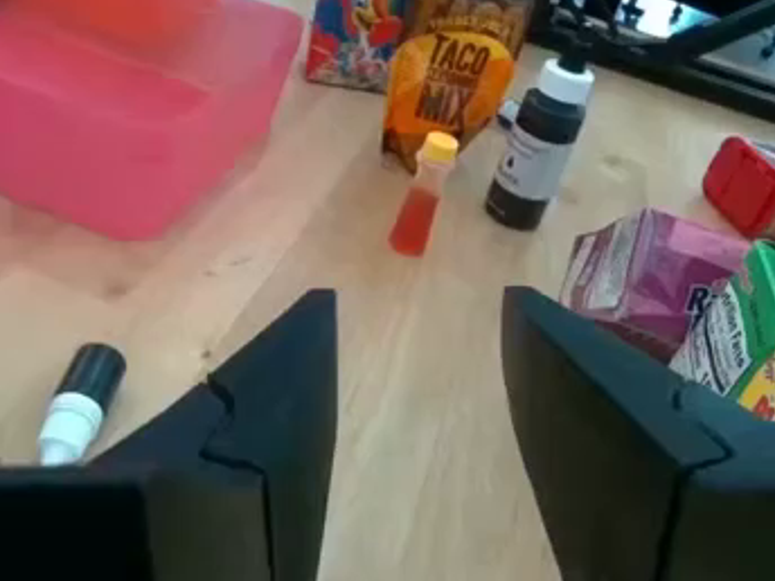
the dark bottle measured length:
11 cm.
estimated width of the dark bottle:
3 cm.
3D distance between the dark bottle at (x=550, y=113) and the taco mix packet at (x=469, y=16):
8 cm.
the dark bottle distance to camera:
39 cm.
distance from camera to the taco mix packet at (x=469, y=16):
42 cm.
